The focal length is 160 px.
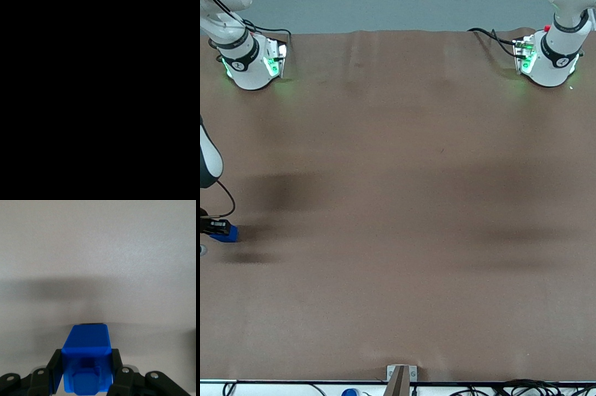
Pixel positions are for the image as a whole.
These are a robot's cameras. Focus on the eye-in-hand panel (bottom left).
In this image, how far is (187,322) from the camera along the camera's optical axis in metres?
0.222

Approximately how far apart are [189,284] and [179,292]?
1.7 cm

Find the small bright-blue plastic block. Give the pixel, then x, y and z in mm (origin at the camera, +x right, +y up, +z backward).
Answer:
[87,364], at (-10, -61, -145)

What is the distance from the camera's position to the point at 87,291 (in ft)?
0.708

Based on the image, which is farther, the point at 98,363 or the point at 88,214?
the point at 88,214

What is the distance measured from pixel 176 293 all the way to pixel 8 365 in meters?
0.264

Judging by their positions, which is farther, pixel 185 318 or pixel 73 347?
pixel 185 318

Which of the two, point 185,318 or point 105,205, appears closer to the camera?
point 105,205

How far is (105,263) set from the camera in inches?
8.27

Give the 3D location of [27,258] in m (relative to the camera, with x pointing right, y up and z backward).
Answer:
(-0.094, 0.052, -0.209)

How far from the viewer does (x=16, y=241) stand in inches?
8.11

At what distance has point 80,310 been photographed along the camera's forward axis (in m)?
0.219

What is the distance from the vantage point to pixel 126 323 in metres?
0.222

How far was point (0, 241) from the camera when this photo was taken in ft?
0.676

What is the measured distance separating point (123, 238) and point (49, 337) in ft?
0.557

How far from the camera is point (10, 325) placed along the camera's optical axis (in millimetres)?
223

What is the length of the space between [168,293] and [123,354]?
108 millimetres

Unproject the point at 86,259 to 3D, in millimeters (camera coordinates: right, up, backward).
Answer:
(-15, 51, -209)
